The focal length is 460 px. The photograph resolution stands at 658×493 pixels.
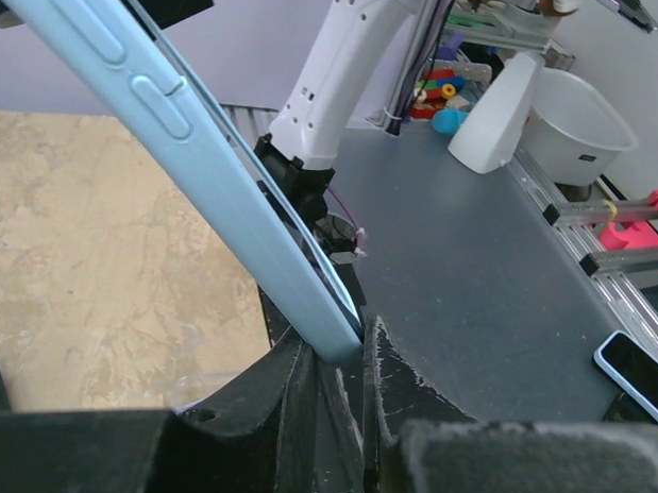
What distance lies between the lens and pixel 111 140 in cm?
66.3

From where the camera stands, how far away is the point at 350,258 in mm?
594

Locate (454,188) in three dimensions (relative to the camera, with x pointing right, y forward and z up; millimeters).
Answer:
(215, 767, 99)

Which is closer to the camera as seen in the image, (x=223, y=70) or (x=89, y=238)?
(x=89, y=238)

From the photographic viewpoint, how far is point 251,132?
74.2cm

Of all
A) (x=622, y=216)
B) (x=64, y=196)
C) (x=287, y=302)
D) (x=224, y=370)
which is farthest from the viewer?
(x=622, y=216)

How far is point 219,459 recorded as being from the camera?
44mm

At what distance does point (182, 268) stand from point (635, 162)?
265.2 cm

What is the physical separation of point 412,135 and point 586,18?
2.464 metres

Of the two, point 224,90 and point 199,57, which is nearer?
point 199,57

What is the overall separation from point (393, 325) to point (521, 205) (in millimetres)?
371

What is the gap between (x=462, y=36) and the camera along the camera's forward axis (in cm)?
122.0

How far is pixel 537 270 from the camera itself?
2.212ft

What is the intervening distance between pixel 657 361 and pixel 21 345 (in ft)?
2.432

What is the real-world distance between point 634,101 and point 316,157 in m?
2.616

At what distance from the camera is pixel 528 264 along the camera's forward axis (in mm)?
680

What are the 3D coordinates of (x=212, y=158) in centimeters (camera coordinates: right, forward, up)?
(-2.2, 8.8, 1.6)

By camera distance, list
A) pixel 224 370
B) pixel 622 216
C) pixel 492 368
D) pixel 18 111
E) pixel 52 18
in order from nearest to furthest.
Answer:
pixel 52 18 → pixel 224 370 → pixel 492 368 → pixel 18 111 → pixel 622 216

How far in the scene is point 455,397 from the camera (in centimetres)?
49.8

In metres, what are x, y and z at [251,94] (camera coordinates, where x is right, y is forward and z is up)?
(-0.127, 0.767, 0.252)

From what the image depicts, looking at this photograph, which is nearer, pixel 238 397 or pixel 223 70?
pixel 238 397

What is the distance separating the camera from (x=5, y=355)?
0.438 metres

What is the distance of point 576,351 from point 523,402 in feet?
0.436
